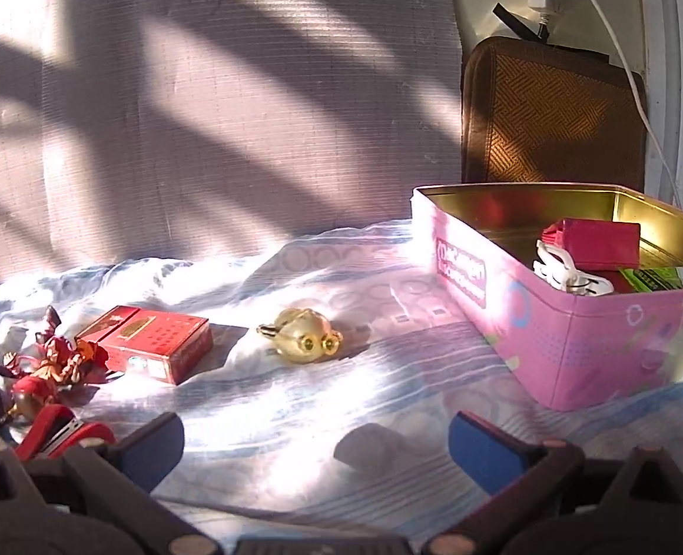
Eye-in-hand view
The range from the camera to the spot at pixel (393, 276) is 41.0 centimetres.
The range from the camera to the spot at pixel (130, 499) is 6.7 centimetres.
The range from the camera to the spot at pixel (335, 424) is 22.3 centimetres.
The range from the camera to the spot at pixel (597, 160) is 53.7 centimetres.
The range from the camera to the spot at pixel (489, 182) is 51.4 centimetres.
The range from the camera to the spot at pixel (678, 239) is 39.8 centimetres.
